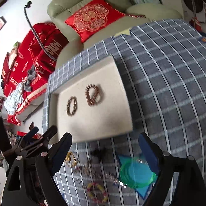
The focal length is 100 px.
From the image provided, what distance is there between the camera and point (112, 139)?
21.3 cm

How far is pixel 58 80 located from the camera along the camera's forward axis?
1.437 feet

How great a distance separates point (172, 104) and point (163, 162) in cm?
15.1

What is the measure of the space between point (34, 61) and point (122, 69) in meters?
1.110

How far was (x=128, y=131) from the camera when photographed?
168 mm

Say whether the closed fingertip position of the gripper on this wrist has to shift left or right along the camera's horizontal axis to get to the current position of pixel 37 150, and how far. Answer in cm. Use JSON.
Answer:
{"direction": "left", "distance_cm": 12.1}

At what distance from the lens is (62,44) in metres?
1.022

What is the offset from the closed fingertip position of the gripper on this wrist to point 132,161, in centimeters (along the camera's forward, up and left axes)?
(4.5, -8.0, -6.0)

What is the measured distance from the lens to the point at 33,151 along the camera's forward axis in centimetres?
12.7

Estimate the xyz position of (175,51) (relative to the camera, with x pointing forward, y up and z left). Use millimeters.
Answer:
(185, 144, -196)

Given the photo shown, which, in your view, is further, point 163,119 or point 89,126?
point 89,126

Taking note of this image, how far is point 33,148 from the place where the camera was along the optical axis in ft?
0.446

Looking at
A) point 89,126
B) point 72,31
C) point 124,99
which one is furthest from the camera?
point 72,31

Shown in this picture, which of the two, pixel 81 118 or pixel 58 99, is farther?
pixel 58 99

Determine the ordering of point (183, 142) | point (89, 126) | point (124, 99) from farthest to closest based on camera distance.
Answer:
point (89, 126)
point (124, 99)
point (183, 142)

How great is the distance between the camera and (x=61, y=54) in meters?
0.683

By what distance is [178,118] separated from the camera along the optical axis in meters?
0.150

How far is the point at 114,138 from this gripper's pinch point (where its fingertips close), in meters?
0.094

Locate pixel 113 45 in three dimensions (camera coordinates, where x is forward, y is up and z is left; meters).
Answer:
(0.312, 0.214, -0.036)

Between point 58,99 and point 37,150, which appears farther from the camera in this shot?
point 58,99

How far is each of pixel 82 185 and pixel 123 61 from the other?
15.33 inches

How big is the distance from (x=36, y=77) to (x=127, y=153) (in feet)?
4.273

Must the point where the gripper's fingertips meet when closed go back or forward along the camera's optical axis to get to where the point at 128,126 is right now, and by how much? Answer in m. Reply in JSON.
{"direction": "forward", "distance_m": 0.076}

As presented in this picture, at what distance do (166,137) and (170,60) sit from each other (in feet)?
0.611

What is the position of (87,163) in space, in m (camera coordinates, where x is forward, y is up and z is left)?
(0.223, -0.161, 0.042)

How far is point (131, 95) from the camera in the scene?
221mm

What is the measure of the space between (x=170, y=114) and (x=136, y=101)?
0.083 m
